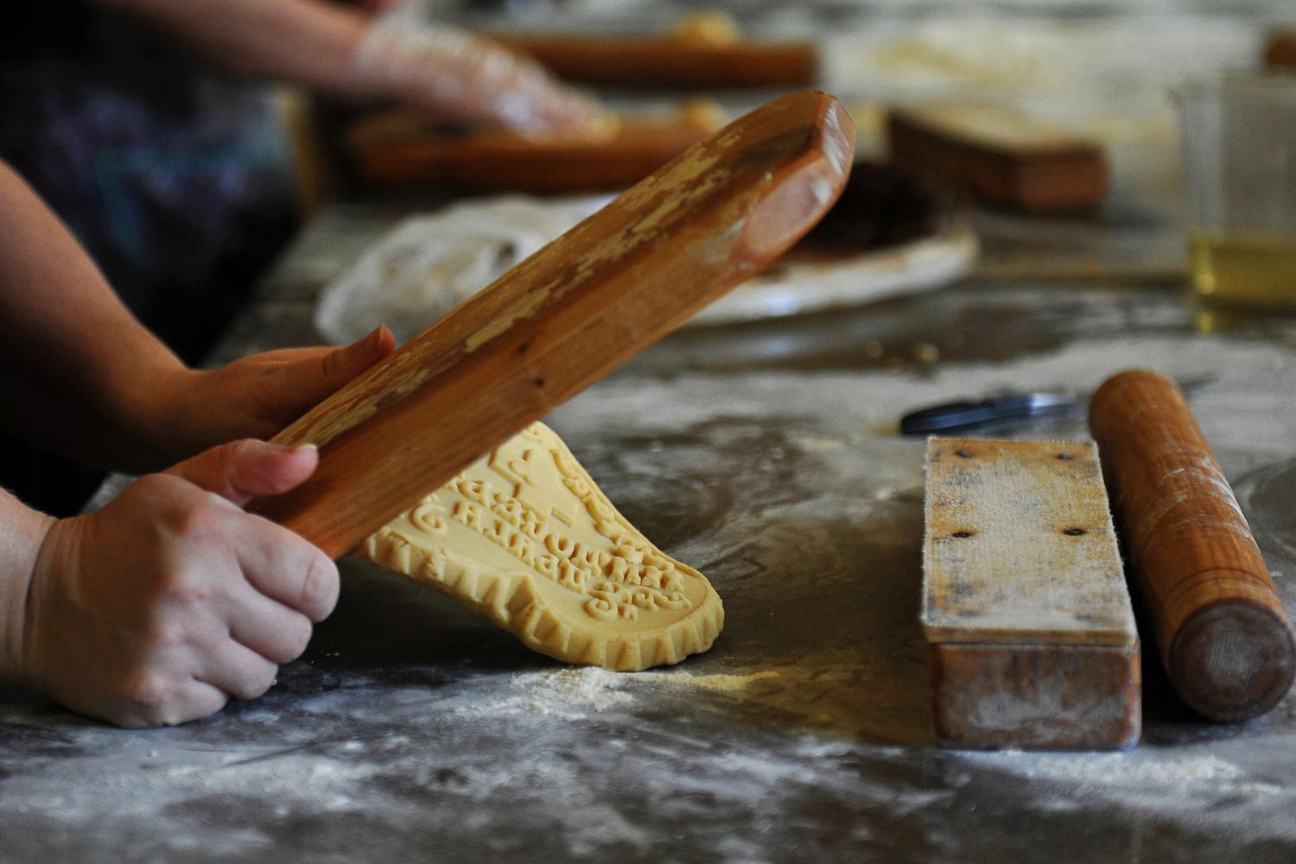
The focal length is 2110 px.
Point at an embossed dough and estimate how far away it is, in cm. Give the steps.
Location: (551, 561)
Edges: (422, 501), (714, 636)
Size in the image = √((714 − 422)² + (636 − 501)²) = 322 px
True size ≈ 16.4 cm
Depth = focal length × true size ÷ size in the image = 2110 × 16.4 ÷ 322 = 107.5 cm
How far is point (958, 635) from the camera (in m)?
0.94
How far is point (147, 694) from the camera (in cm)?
99.4
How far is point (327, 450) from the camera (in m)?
1.03
